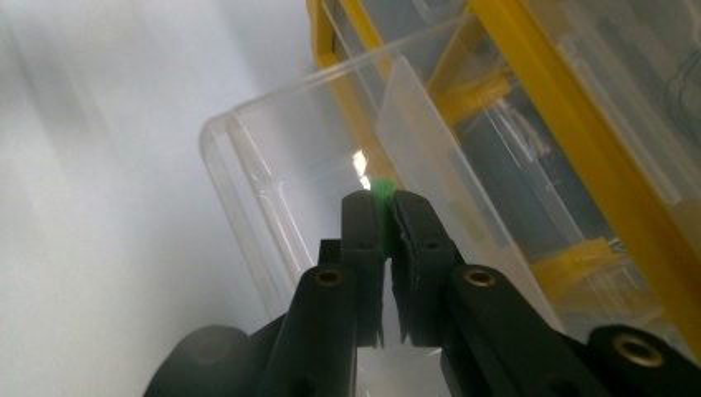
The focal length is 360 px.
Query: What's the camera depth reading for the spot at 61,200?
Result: 29.7 cm
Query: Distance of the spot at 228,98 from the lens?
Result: 33.4 cm
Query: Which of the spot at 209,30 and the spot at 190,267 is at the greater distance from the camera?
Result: the spot at 209,30
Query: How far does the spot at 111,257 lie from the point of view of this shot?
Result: 29.0 cm
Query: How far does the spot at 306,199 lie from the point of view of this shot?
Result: 31.5 cm
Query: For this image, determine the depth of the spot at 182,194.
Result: 30.7 cm
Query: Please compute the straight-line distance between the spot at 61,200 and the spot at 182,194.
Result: 9.8 cm
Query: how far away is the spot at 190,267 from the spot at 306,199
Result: 11.0 cm
